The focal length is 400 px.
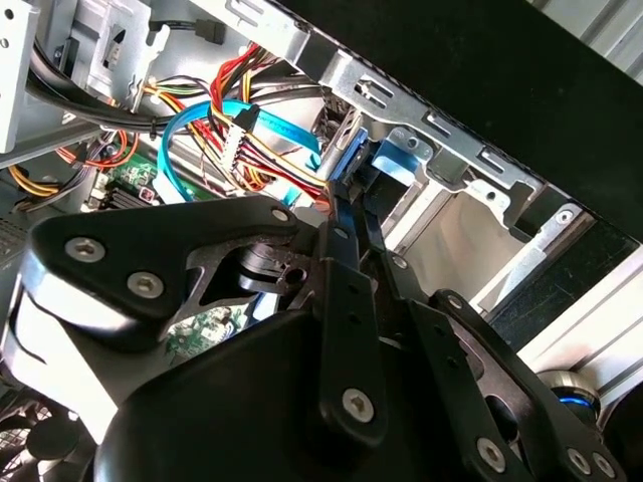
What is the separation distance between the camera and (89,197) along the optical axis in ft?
1.007

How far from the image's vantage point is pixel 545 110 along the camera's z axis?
117 millimetres

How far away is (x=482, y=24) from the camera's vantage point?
109 mm

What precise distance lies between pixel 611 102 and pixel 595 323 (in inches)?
11.93

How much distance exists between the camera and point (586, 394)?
1.181ft

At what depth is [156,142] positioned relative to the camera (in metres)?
0.308

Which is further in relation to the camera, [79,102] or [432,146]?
[79,102]

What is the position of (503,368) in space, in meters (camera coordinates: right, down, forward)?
(0.047, 0.033, 0.102)

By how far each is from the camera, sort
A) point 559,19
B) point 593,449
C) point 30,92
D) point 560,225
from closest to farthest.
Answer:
point 593,449 → point 560,225 → point 30,92 → point 559,19

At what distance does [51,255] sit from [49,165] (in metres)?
0.322

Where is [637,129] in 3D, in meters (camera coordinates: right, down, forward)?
(0.094, -0.033, 0.117)

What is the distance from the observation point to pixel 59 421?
33.1 cm

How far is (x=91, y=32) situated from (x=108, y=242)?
0.891 feet

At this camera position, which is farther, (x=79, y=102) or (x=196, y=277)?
(x=79, y=102)

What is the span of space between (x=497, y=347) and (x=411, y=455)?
0.052 metres

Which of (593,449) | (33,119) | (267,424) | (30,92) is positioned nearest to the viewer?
(267,424)

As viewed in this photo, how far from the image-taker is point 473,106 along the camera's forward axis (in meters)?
0.119

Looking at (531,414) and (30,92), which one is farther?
(30,92)

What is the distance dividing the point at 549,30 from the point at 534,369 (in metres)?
0.353

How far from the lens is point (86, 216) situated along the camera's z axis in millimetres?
78

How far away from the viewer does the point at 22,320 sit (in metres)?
0.076

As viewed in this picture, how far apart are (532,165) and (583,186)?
0.018 meters

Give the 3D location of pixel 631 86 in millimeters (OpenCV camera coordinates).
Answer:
(89, -44, 112)
